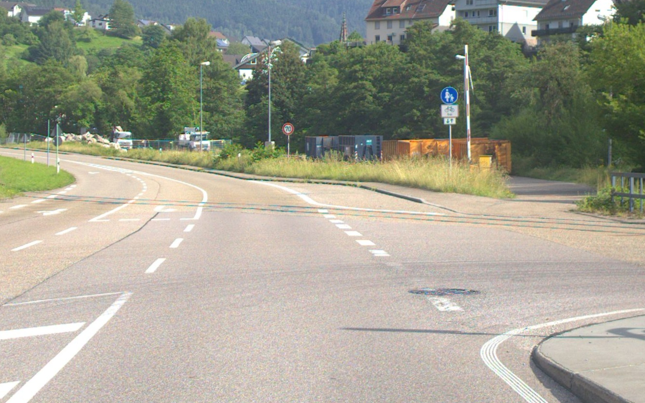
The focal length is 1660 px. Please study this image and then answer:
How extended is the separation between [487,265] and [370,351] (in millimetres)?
9680

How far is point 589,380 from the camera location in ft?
33.4

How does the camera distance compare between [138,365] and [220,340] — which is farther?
[220,340]

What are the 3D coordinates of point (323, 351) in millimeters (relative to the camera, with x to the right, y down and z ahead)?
(12, 1123, 12509)

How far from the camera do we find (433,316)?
15212 mm

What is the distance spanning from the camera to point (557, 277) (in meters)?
20.1

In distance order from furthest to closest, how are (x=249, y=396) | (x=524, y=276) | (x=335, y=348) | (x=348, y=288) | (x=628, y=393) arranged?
(x=524, y=276)
(x=348, y=288)
(x=335, y=348)
(x=249, y=396)
(x=628, y=393)

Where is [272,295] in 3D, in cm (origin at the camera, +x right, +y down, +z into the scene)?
(-53, 98, 1749)

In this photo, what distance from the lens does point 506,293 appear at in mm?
17759

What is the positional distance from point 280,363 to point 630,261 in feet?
40.3

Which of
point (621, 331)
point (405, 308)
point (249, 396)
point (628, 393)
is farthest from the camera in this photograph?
point (405, 308)

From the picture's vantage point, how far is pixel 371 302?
16417 mm

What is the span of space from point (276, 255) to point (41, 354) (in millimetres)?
11838

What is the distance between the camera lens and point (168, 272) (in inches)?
824

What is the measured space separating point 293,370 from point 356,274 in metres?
8.97

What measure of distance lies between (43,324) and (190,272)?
651cm

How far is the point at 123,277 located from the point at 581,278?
18.1 feet

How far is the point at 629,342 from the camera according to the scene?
12.6 m

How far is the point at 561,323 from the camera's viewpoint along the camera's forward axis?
1471 cm

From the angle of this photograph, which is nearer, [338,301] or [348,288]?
[338,301]

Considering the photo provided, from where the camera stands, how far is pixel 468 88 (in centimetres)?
5769

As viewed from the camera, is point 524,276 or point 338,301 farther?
point 524,276

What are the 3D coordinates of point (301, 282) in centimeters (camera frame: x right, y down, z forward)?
(-24, 93, 1919)
